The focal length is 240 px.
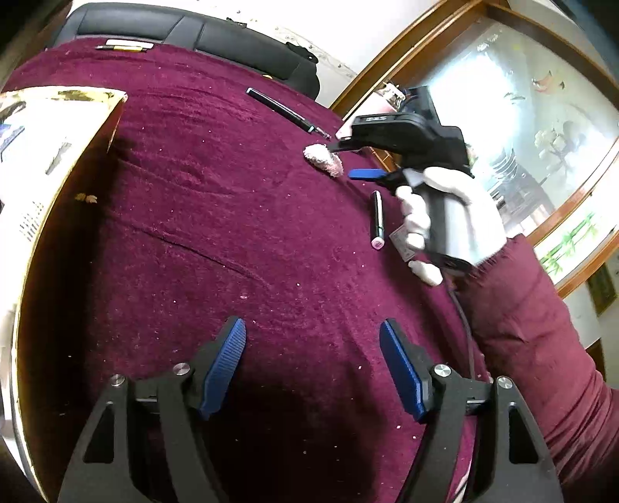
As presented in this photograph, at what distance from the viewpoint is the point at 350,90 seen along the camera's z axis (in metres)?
1.345

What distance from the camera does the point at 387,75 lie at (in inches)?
44.78

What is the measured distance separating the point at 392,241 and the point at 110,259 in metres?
0.320

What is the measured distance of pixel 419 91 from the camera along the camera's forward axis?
0.719 feet

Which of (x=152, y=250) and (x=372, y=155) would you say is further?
(x=372, y=155)

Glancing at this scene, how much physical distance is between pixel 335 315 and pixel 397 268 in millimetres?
147

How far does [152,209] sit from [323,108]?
653mm

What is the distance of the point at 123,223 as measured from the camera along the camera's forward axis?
105 millimetres

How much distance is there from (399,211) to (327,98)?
5.315ft

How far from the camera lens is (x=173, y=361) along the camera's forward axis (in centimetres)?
8.9

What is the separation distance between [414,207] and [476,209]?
0.190 ft

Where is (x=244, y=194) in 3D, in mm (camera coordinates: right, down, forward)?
(-54, -56, 187)

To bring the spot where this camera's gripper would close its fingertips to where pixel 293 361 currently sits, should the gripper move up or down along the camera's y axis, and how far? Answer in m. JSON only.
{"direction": "down", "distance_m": 0.024}

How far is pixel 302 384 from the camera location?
12.3 cm

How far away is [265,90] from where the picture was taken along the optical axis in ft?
1.340

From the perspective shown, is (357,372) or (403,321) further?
(403,321)

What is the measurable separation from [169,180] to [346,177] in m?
0.275

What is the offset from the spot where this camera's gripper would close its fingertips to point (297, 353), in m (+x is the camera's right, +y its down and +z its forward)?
(-0.007, 0.020, 0.004)

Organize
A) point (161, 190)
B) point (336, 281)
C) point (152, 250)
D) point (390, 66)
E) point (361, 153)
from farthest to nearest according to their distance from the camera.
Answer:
point (390, 66) → point (361, 153) → point (336, 281) → point (161, 190) → point (152, 250)

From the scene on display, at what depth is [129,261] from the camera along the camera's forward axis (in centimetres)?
9.8

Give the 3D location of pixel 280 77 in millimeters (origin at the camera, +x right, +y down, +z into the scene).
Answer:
(-183, -1127, 1132)

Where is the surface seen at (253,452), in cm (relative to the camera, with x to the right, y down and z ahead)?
(-2.7, 9.2, 8.4)

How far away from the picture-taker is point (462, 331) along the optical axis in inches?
12.62

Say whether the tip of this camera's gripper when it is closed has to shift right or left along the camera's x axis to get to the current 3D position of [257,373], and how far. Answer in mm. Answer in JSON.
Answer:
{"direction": "left", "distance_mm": 27}

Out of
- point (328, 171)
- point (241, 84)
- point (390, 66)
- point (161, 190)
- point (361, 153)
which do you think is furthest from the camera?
point (390, 66)

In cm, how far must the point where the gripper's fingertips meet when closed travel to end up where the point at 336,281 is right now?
7.0

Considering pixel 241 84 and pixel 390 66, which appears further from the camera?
pixel 390 66
